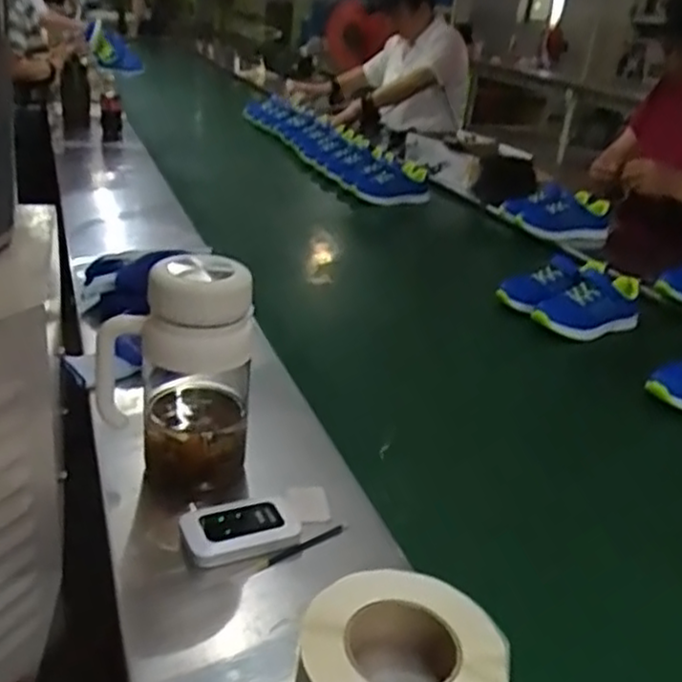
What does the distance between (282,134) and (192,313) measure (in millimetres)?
1761

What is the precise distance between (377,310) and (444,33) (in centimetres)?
100.6

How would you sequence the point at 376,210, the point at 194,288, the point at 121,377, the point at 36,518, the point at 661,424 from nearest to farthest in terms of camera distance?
the point at 194,288, the point at 36,518, the point at 121,377, the point at 661,424, the point at 376,210

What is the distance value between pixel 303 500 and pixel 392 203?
1213mm

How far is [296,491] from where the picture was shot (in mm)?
700

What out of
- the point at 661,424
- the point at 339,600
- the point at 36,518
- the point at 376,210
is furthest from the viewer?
the point at 376,210

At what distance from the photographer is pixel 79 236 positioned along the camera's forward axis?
2553 mm

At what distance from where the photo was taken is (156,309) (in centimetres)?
61.3

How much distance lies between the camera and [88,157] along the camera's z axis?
2.18 meters

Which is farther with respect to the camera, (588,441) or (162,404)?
(588,441)

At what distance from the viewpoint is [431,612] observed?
0.52 meters

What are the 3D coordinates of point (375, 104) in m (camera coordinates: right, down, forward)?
(0.108, -0.732, 2.261)

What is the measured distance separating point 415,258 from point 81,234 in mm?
1300

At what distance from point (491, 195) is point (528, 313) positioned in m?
0.85

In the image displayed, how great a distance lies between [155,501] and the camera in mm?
708

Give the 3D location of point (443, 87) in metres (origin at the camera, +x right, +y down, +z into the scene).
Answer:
(0.332, -0.819, 2.357)

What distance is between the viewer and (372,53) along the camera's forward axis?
8.173ft

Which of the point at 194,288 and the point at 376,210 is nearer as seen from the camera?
the point at 194,288

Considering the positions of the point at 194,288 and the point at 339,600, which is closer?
the point at 339,600

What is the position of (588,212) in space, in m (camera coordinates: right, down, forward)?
(0.531, -0.275, 1.564)

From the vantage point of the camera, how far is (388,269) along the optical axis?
1896mm

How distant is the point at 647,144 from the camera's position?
5.557 ft

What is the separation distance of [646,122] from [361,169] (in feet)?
2.25
